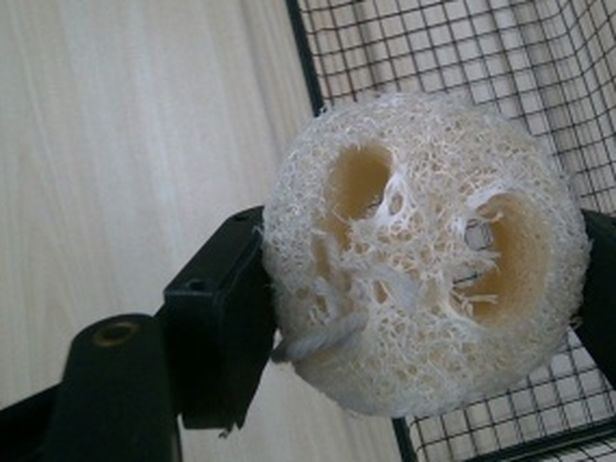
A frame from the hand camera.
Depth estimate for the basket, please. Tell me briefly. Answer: Maybe 273 mm.
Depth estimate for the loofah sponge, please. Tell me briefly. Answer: Maybe 72 mm.
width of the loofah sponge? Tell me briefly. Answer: 53 mm, roughly.
